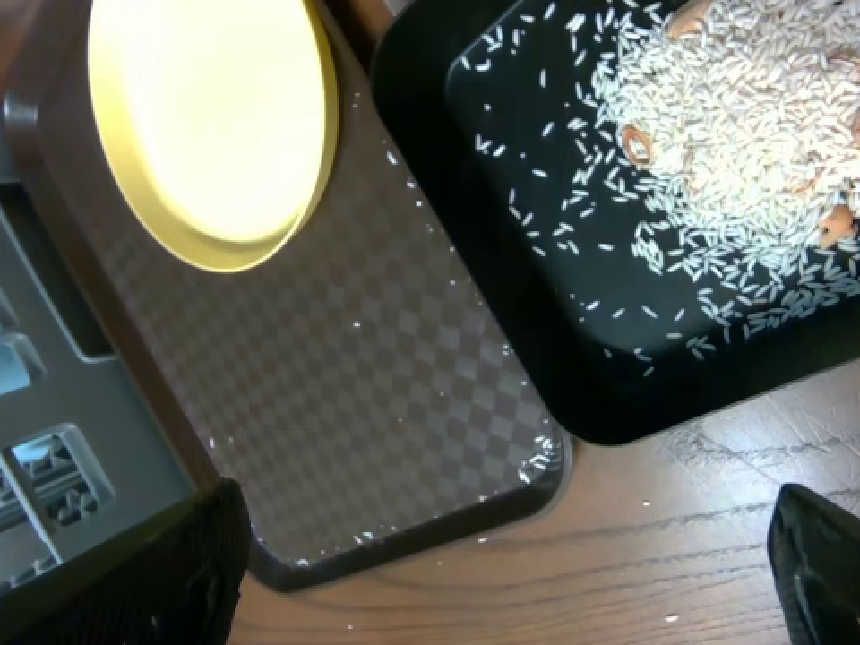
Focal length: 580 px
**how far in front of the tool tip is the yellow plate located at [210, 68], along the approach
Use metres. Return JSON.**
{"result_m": 0.273}

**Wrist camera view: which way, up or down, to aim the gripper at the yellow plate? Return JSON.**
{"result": "up"}

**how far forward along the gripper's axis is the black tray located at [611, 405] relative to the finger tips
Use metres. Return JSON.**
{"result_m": 0.141}

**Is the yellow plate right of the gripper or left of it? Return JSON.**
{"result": "left"}

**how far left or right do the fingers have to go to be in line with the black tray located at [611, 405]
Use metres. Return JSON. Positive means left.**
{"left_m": -0.047}

